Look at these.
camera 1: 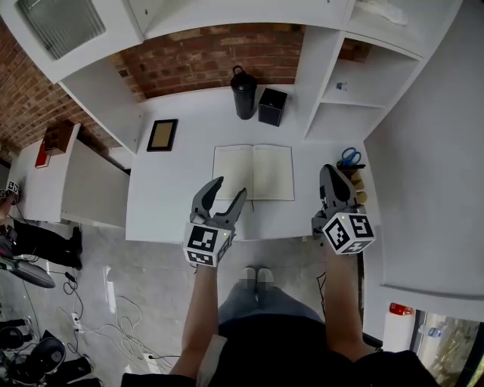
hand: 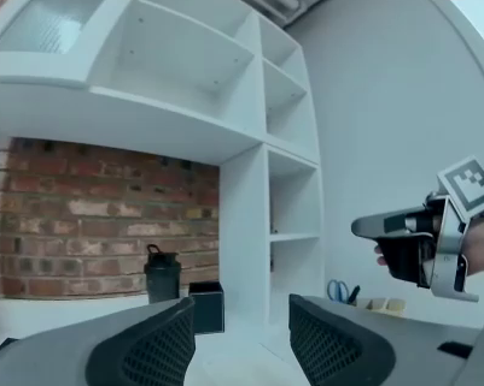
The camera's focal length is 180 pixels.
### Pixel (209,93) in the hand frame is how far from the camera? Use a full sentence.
The z-distance from the camera to pixel (209,93) in the hand frame is 66.3 cm.

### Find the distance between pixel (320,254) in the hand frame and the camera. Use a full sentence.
From the lens, pixel (320,254) in the hand frame is about 56.7 cm away.

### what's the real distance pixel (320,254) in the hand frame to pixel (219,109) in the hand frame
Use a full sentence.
The segment joining pixel (320,254) in the hand frame and pixel (219,109) in the hand frame has a length of 62.9 cm.

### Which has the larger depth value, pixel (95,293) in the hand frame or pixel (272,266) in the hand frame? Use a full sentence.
From the camera's viewpoint, the farther of pixel (95,293) in the hand frame and pixel (272,266) in the hand frame is pixel (272,266) in the hand frame.

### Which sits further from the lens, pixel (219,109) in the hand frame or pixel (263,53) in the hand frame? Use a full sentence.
Ranking pixel (263,53) in the hand frame and pixel (219,109) in the hand frame by depth, the farther comes out as pixel (263,53) in the hand frame.

